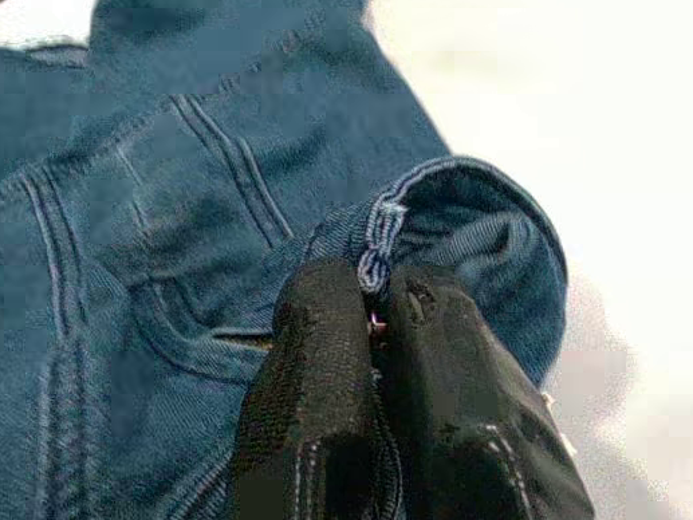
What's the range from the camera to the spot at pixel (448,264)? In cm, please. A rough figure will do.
11 cm
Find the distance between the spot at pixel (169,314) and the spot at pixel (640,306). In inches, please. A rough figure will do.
4 in
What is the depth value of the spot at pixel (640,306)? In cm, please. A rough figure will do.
13 cm
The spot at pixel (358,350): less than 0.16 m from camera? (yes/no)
yes
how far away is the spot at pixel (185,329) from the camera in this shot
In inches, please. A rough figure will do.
5 in
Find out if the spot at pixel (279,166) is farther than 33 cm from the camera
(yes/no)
no
